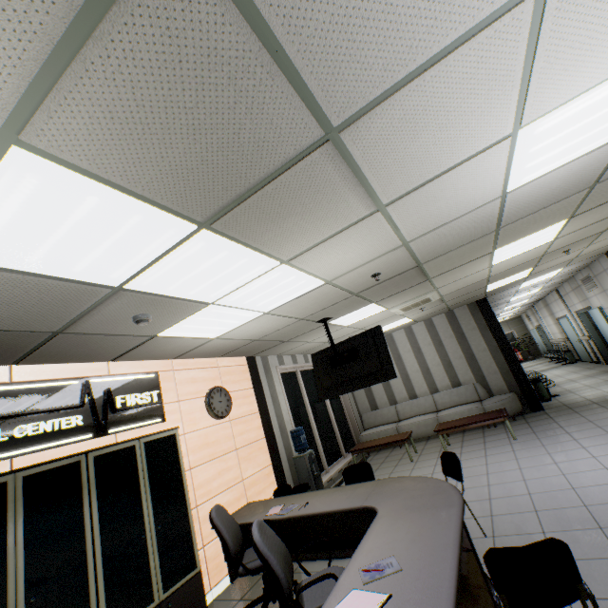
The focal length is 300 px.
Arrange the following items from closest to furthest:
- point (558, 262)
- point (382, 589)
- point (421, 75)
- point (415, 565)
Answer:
point (421, 75)
point (382, 589)
point (415, 565)
point (558, 262)

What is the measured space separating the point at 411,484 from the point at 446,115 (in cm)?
371

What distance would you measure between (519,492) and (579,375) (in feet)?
31.8

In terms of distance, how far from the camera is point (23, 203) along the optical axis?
4.83 feet

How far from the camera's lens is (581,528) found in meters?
3.13

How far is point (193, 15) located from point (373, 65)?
0.77 m

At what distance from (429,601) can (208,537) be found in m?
3.69

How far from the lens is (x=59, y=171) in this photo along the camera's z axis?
4.51 ft

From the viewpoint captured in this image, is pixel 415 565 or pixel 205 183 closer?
pixel 205 183

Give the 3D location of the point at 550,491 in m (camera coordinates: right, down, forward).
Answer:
(3.25, 2.48, 4.01)

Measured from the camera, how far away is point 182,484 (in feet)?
12.3

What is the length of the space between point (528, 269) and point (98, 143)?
27.1 ft

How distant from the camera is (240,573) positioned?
325 centimetres

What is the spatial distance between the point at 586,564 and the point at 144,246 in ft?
14.7

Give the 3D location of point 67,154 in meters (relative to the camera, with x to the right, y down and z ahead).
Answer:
(-1.02, -0.65, 1.31)

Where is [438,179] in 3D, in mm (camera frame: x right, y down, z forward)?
(1042, -969, 2357)

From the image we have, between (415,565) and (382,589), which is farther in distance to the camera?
(415,565)

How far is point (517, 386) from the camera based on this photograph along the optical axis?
8.38 meters

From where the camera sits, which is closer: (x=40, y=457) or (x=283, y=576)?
(x=283, y=576)

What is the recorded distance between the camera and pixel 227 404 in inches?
218

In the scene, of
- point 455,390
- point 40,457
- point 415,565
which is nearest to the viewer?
point 415,565

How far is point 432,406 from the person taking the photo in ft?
30.0

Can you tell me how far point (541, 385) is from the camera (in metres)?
8.90
